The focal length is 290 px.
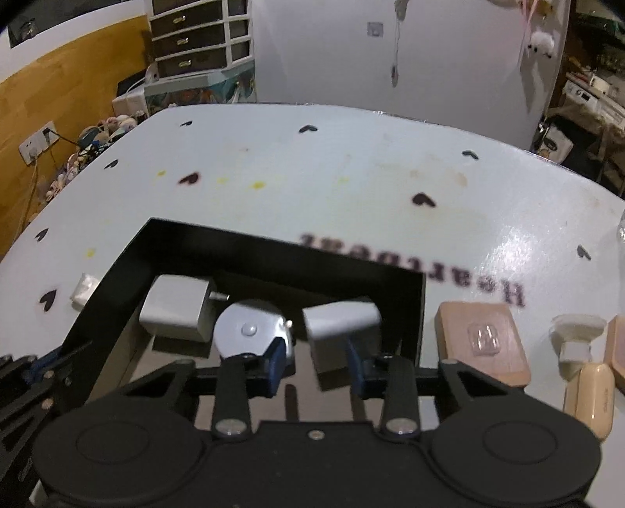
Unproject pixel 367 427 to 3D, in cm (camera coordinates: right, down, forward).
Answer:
(1.0, 3.3, 5.5)

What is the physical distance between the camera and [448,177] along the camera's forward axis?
333 millimetres

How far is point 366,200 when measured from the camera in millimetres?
300

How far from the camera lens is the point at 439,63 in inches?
29.15

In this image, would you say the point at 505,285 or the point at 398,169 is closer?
the point at 505,285

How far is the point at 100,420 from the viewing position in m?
0.046

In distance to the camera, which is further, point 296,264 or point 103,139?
point 103,139

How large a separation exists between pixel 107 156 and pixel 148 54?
976 millimetres

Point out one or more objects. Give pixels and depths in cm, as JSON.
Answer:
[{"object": "blurred white block", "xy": [340, 319], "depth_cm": 16.2}]

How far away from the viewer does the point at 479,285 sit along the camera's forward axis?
0.752 ft

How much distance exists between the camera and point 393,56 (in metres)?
0.779

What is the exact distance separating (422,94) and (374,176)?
31.31 inches

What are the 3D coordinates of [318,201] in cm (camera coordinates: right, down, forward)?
(0.0, -7.3, 30.0)

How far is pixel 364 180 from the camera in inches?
12.75

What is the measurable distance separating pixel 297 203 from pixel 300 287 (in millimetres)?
130

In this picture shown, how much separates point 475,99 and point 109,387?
1175 millimetres

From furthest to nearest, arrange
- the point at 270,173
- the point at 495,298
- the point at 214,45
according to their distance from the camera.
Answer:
1. the point at 214,45
2. the point at 270,173
3. the point at 495,298

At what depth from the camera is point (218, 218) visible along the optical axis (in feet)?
0.938
